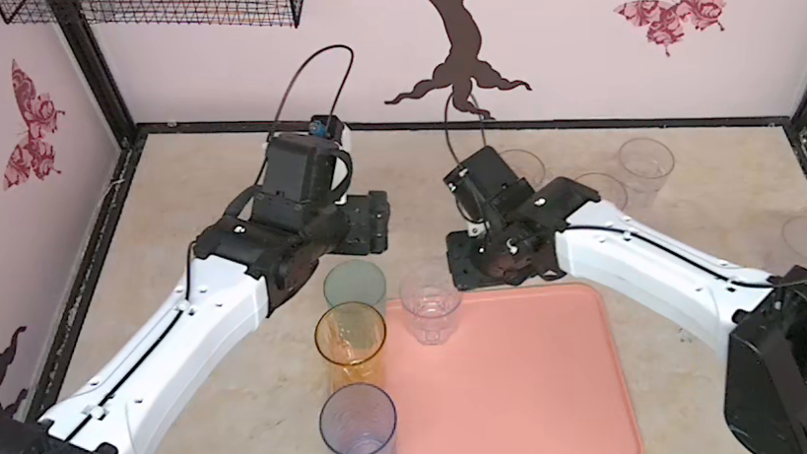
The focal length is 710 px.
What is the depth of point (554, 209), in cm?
65.3
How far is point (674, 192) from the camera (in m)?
1.141
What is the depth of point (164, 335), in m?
0.504
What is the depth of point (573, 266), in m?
0.647
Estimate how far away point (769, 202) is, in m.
1.136
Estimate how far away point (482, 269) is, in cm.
81.2
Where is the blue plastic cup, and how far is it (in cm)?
(359, 420), 80.3 cm
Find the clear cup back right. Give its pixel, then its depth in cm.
(640, 167), 112.7 cm
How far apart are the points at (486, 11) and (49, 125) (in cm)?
67.6
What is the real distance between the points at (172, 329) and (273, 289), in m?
0.097
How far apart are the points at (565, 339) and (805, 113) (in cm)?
63.5
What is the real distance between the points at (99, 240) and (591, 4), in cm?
86.9
